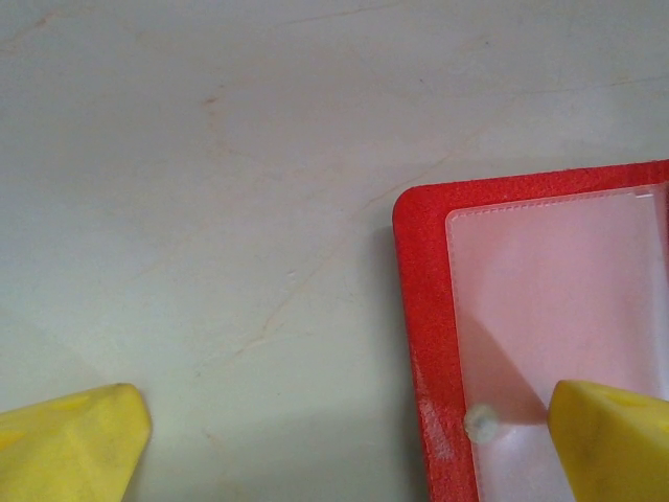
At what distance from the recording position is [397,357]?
0.098m

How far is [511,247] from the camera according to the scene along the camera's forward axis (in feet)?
0.325

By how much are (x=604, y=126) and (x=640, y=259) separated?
36mm

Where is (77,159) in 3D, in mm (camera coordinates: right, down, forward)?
(-59, -21, 93)

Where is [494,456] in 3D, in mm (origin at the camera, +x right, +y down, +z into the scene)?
(39, 50, 99)

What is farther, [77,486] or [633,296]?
[633,296]

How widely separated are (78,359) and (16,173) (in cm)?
4.4

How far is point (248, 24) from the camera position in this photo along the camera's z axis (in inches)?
3.87

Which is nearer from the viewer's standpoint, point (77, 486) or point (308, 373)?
point (77, 486)

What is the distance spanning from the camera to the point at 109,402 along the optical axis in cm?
8.4

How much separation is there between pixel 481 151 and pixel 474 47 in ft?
0.088

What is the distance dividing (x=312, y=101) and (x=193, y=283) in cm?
5.1

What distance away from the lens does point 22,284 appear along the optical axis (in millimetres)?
91

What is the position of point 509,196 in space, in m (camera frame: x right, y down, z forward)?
(0.040, -0.012, 0.093)

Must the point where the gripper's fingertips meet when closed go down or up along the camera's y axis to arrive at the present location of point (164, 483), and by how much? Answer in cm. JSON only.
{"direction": "down", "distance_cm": 1.8}

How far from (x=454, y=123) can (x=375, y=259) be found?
0.039 m

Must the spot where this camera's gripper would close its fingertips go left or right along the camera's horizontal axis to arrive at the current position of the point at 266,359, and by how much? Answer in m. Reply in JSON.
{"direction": "left", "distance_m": 0.018}

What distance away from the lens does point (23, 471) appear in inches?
2.47

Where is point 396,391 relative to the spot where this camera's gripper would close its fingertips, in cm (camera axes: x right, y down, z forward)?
(1.3, -0.1, 0.4)

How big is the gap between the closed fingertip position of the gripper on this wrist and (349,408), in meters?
0.004

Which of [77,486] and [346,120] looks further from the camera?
[346,120]

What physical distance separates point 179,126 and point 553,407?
10.7 centimetres

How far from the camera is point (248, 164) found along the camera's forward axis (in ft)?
0.317

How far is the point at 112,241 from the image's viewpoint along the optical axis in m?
0.093

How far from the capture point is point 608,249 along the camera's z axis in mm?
104
